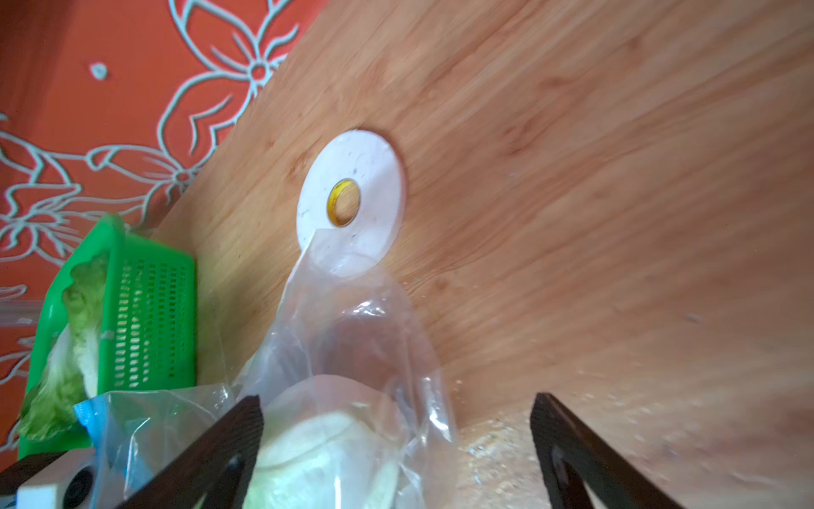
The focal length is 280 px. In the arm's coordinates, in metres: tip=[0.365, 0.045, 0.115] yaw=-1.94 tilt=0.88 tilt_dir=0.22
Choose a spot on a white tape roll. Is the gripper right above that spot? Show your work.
White tape roll: at (352, 176)
Spot straight below the gripper: (487, 370)
Gap right in the picture ~ -0.105 m
Gap up in the picture ~ 0.142 m
Picture right, in the arm's axes = (cos(yaw), sin(yaw)) = (cos(-1.94), sin(-1.94)) = (-0.361, -0.933)
Picture up, in the arm's axes = (-sin(yaw), cos(yaw)) = (0.933, -0.361)
Move = gap right * picture right + gap up * picture up = -0.105 * (-0.361, -0.933) + 0.142 * (0.933, -0.361) = (0.170, 0.047) m
Target = tip + move = (0.365, 0.045) + (0.170, 0.047) = (0.535, 0.092) m
Distance to move = sqrt(0.170**2 + 0.047**2) = 0.176 m
Lined up (within 0.02 m)? 0.176 >= 0.02, so no
